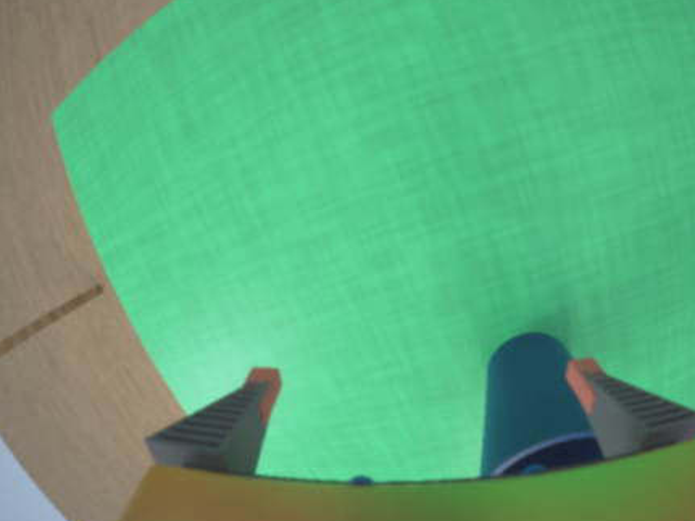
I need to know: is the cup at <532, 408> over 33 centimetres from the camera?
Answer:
No
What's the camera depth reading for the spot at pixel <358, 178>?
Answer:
21.7 centimetres
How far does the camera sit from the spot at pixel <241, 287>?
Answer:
25.8 centimetres
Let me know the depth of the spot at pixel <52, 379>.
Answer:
174.5 centimetres
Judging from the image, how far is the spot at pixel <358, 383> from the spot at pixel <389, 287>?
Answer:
7.6 centimetres
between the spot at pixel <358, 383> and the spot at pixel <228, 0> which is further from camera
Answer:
The spot at pixel <358, 383>
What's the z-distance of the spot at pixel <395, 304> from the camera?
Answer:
23.6 centimetres
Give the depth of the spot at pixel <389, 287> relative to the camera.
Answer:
23.3 centimetres
